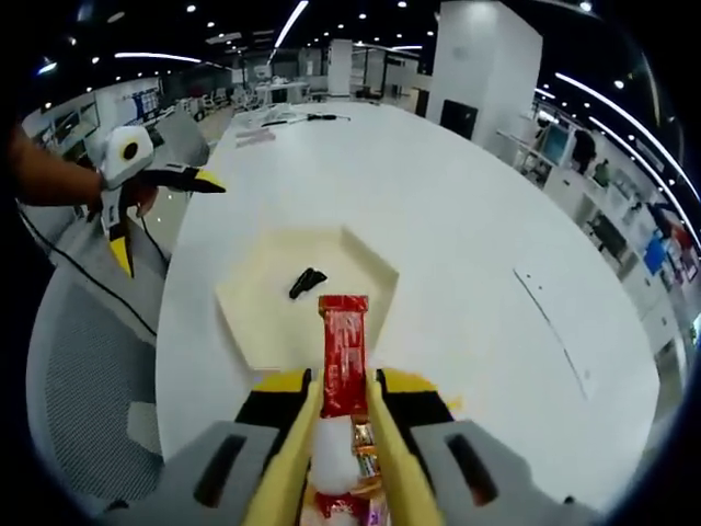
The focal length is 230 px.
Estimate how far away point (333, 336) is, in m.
0.147
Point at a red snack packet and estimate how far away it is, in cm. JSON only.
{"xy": [342, 312], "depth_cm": 15.8}
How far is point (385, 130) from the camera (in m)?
0.830
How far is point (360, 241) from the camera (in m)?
0.308
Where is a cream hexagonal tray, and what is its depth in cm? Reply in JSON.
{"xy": [276, 329], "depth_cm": 24.7}
